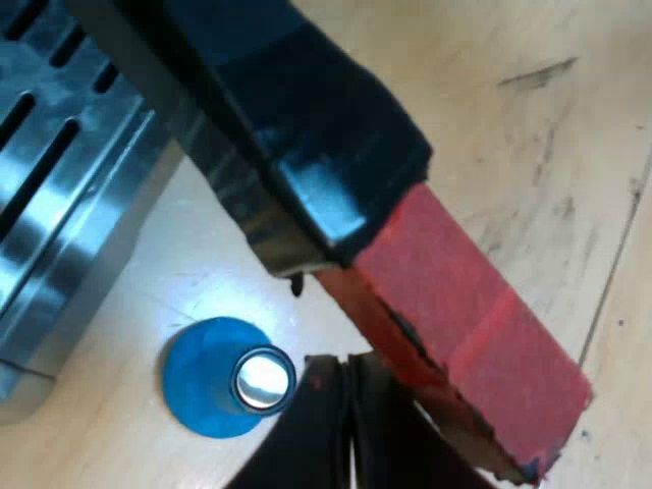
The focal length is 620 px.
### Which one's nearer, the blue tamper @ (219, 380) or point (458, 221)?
The blue tamper @ (219, 380)

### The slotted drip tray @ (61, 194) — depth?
Approximately 20.5 centimeters

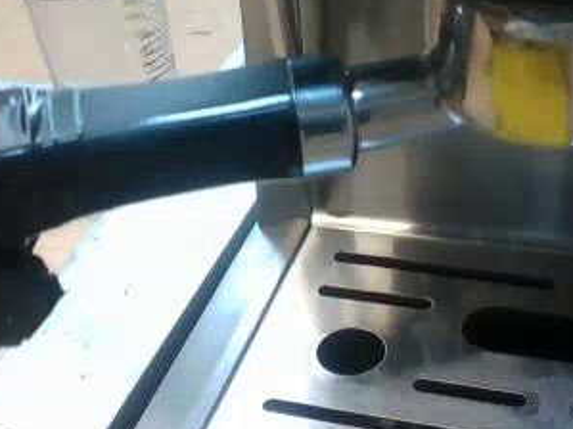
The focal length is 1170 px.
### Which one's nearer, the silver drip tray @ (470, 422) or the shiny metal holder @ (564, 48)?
The shiny metal holder

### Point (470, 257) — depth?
Approximately 34.8 centimeters

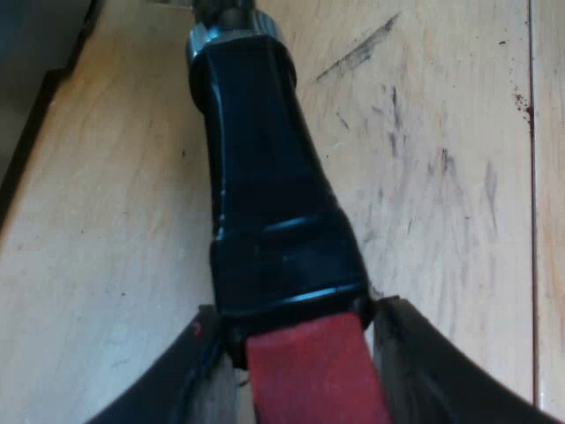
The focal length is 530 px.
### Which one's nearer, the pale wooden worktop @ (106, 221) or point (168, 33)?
The pale wooden worktop @ (106, 221)

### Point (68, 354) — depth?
Approximately 23.1 centimeters

